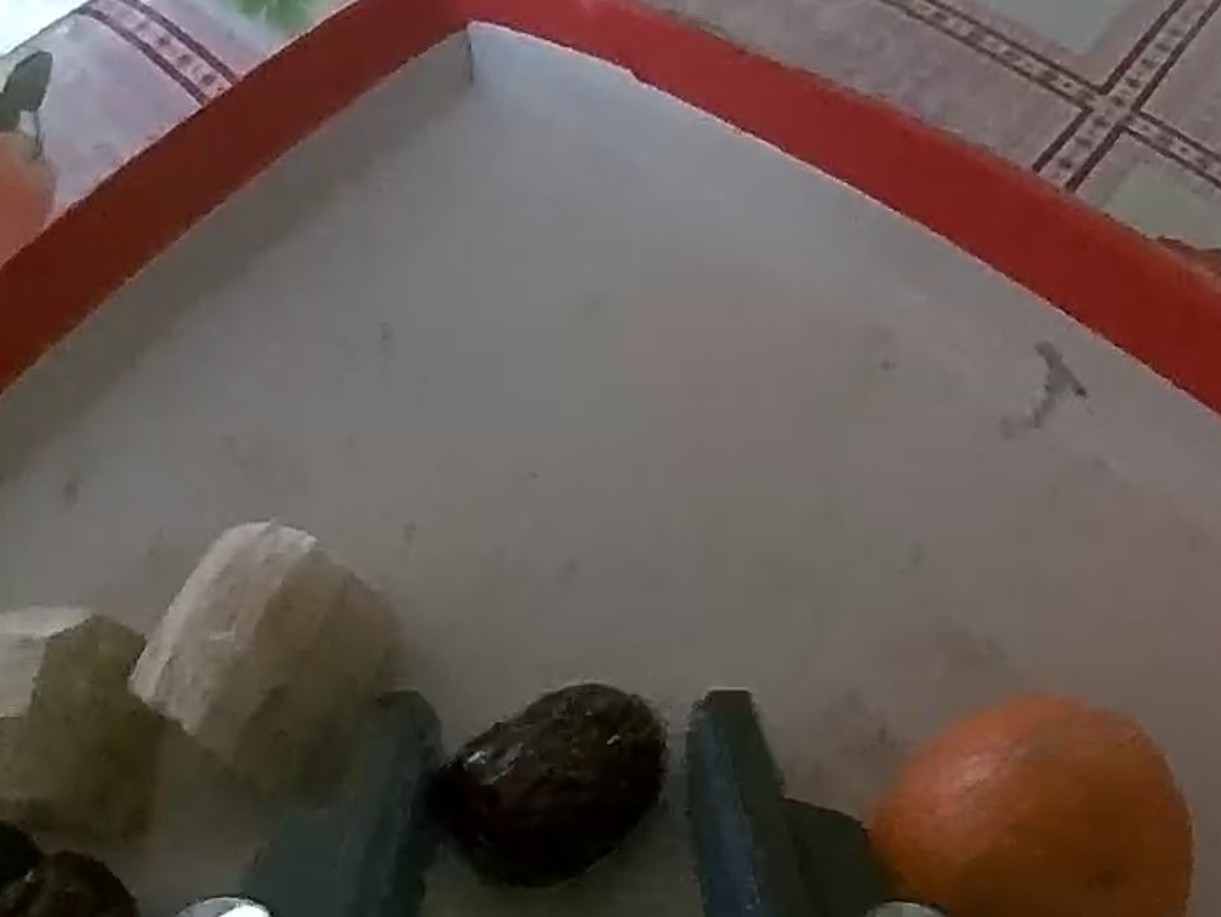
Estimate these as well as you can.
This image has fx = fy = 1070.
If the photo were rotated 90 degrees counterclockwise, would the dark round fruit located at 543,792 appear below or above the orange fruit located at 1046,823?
Below
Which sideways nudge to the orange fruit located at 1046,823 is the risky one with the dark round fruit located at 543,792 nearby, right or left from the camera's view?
Left
